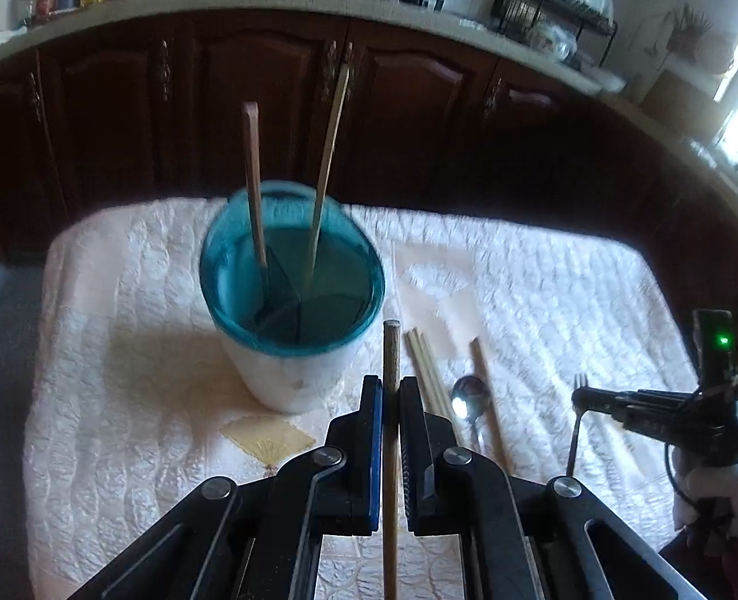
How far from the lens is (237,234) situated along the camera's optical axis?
0.771 feet

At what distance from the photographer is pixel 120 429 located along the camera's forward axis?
0.738 ft

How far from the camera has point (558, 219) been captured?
3.535ft

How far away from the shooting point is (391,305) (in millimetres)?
371

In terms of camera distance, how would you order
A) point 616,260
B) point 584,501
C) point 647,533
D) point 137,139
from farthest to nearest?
1. point 137,139
2. point 616,260
3. point 647,533
4. point 584,501

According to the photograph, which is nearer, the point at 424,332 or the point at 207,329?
the point at 207,329

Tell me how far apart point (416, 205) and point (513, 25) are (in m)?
0.86

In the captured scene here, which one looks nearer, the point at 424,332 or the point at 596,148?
the point at 424,332

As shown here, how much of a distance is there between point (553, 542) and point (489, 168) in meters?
1.11

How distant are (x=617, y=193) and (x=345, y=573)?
42.86 inches

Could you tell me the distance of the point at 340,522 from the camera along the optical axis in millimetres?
68

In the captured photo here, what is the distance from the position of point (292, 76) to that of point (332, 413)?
754 millimetres

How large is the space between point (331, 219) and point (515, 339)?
253 millimetres

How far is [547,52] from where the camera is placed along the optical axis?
838 millimetres

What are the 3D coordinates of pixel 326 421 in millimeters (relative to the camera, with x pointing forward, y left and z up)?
(282, 36, -100)

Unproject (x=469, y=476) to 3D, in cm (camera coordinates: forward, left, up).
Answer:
(7.1, -2.2, -4.0)

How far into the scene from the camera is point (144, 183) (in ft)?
2.63

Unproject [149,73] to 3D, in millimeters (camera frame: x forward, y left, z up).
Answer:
(587, 516, 521)

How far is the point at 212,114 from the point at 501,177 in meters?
0.87

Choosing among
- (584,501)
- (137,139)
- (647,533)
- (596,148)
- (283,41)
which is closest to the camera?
(584,501)

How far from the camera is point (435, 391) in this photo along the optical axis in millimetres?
319

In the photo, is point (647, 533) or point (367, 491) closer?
point (367, 491)

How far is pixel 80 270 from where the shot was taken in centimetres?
27.1
